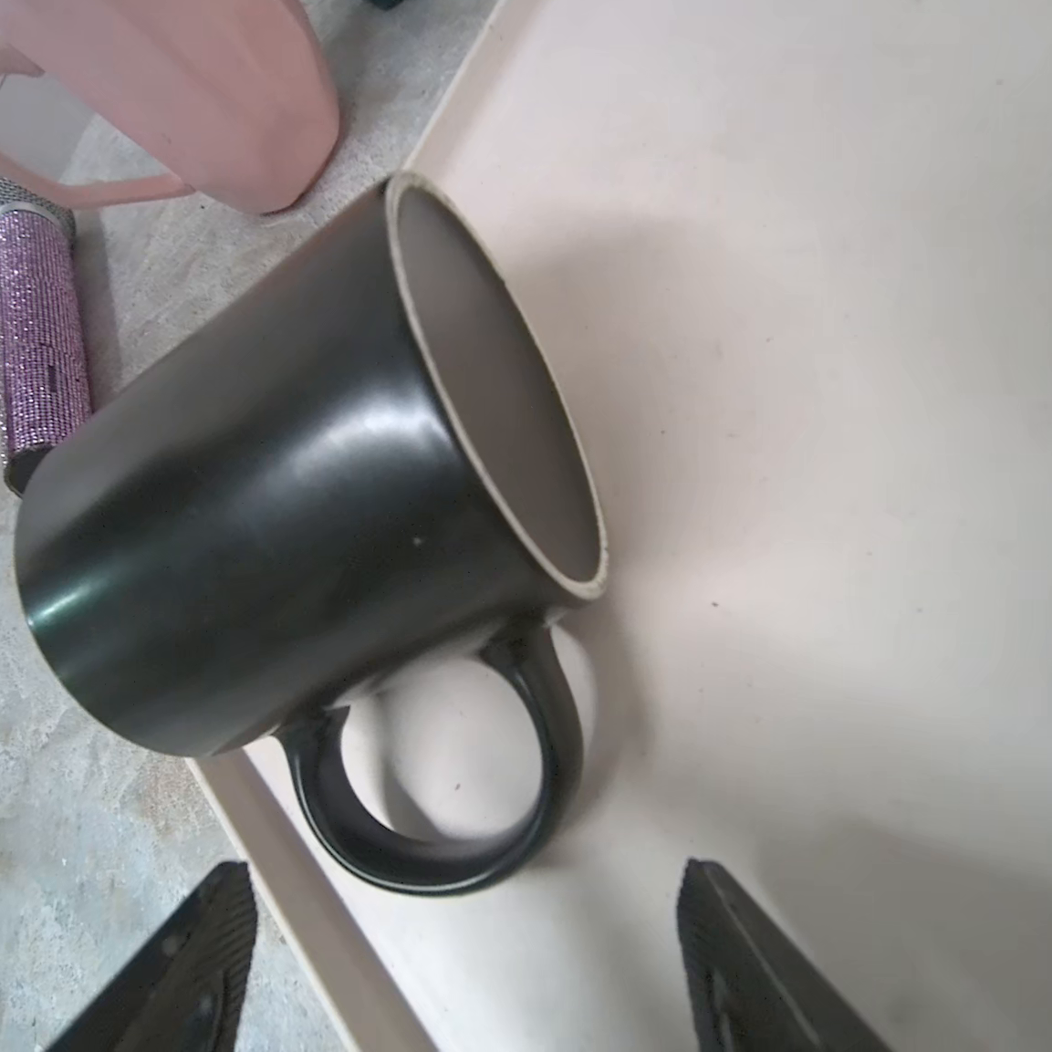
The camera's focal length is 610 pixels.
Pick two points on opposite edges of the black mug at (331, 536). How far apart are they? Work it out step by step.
Actual size: about 10.5 cm
Edges: (178, 347), (560, 818)
Size in pixels = sqrt((560 - 178)^2 + (818 - 347)^2) = 606 px
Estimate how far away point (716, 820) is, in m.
0.114
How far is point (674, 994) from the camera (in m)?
0.110
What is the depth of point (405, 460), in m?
0.085
